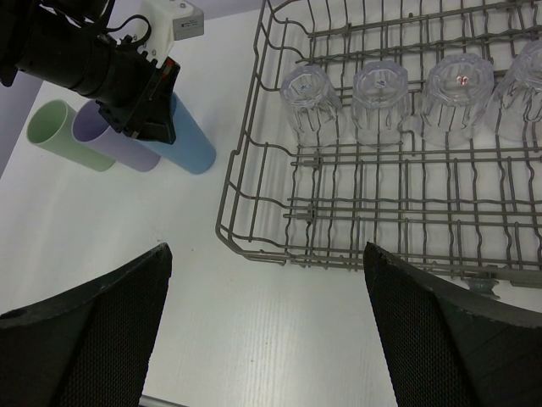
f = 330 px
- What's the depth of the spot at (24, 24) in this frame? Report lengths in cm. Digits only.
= 25.5
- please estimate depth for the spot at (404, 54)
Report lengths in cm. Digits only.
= 50.6
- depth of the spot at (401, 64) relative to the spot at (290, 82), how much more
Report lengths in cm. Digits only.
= 6.5
